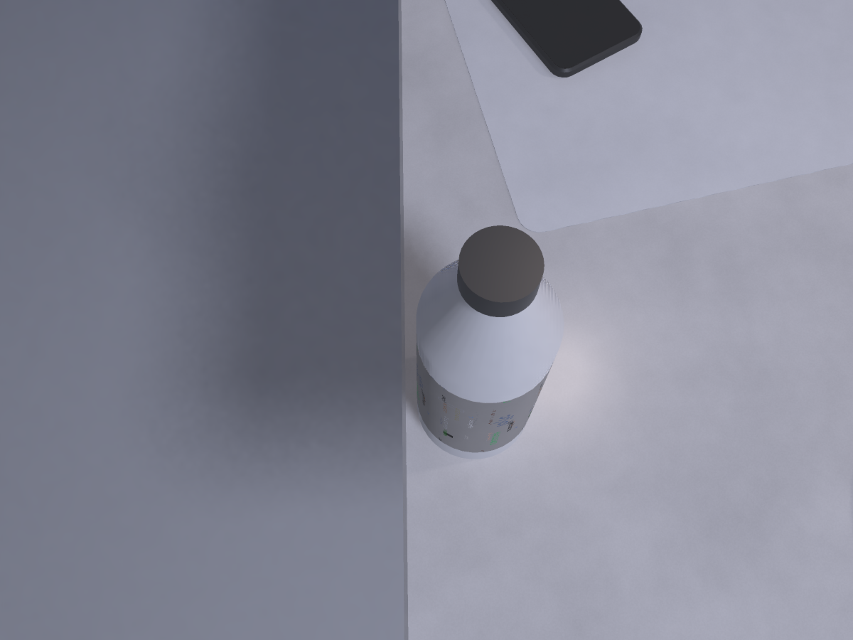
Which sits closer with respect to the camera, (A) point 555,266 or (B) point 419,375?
(B) point 419,375

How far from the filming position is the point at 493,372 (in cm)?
31.7

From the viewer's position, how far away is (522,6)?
1.765 feet

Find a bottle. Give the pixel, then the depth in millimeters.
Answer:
(485, 343), 307 millimeters

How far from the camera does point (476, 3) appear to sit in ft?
1.802

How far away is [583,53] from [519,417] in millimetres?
265

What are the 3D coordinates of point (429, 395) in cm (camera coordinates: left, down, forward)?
(-0.1, 3.3, 36.8)

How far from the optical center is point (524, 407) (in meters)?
0.365

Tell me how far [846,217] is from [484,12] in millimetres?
261

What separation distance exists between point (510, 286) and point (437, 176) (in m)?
0.228

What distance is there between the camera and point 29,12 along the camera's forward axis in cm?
157.7

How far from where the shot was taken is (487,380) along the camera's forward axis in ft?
1.048

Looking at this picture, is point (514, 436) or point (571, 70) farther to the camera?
point (571, 70)

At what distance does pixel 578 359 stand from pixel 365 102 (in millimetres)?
1146

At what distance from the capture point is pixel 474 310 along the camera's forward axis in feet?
0.985

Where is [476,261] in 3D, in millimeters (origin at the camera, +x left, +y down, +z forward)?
(-17, -20, 287)

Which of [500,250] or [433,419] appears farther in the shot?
[433,419]

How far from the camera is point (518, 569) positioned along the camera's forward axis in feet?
1.344
